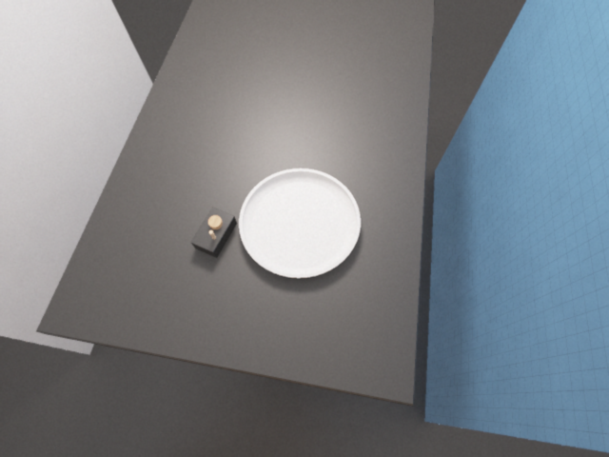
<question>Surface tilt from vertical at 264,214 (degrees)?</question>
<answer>Roughly 90 deg.</answer>
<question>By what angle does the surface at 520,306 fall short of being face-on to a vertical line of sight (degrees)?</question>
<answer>Roughly 90 deg.</answer>
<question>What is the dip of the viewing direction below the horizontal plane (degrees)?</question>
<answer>Roughly 65 deg.</answer>
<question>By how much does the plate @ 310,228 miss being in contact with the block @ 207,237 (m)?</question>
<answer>Roughly 0.007 meters.</answer>
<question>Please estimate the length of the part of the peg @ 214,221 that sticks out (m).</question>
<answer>Roughly 0.009 meters.</answer>
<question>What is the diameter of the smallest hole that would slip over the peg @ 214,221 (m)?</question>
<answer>Roughly 0.019 meters.</answer>
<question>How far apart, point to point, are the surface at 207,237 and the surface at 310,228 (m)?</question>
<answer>Roughly 0.154 meters.</answer>
